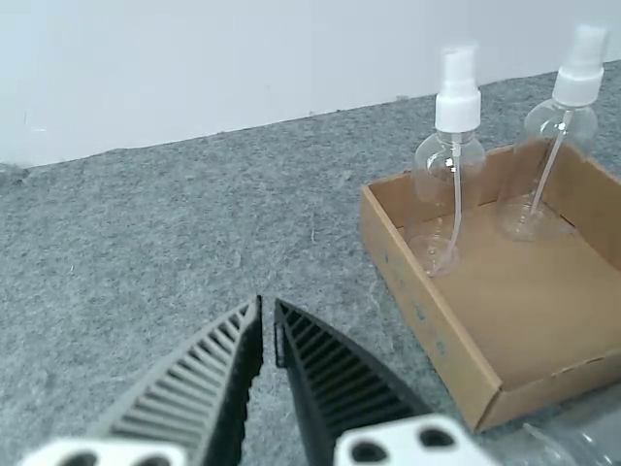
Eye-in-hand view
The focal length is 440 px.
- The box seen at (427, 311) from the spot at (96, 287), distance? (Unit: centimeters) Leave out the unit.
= 19.3
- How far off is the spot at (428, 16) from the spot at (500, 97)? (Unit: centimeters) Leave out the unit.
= 9.3
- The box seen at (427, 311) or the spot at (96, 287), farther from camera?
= spot at (96, 287)
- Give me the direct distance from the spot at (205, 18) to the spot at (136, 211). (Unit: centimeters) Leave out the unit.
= 16.4
